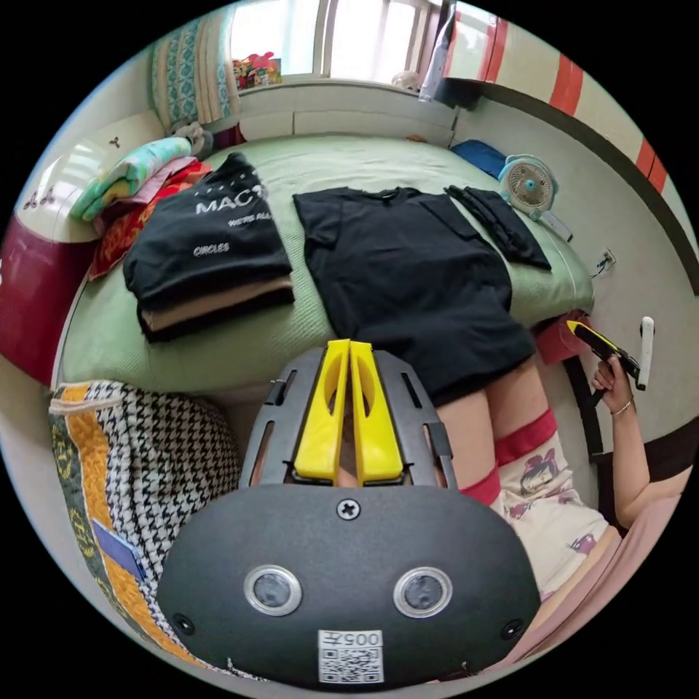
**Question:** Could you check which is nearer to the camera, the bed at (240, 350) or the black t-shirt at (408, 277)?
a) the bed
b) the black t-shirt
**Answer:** a

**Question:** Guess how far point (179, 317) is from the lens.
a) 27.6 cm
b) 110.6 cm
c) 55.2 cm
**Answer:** a

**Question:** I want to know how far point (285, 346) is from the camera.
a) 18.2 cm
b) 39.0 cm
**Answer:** b

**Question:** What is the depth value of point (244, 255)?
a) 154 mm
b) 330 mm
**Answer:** b

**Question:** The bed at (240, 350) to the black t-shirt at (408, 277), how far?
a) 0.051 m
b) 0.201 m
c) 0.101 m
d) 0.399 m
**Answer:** d

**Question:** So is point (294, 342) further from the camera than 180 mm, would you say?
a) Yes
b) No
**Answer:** a

